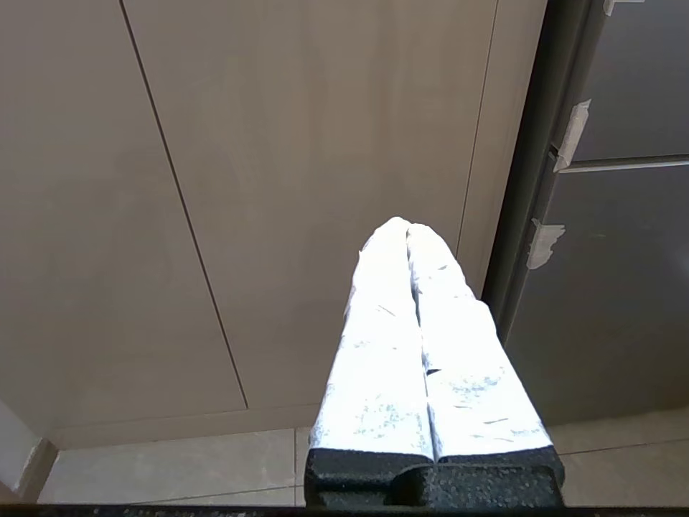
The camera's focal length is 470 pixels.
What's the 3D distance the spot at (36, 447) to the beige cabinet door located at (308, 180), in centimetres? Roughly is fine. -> I get 99 cm.
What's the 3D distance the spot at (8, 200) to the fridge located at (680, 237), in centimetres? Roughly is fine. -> I get 110 cm.
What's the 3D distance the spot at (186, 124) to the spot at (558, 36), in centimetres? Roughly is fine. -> I get 54 cm.
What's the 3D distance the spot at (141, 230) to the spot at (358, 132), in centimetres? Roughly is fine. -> I get 39 cm.
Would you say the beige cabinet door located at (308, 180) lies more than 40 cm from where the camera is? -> Yes
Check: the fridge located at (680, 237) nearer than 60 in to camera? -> Yes
